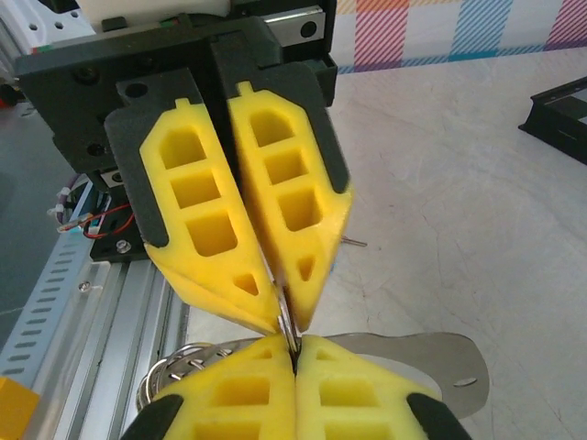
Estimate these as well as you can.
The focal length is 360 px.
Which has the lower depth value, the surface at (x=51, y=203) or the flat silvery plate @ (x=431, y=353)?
Closer: the flat silvery plate @ (x=431, y=353)

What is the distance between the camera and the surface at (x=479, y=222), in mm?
It's about 351 mm away.

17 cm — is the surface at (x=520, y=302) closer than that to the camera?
no

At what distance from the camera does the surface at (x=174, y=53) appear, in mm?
104 mm or so.

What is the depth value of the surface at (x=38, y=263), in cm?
Depth: 36.3 cm.

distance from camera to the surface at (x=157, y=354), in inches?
The camera is 11.3 in from the surface at (x=157, y=354).

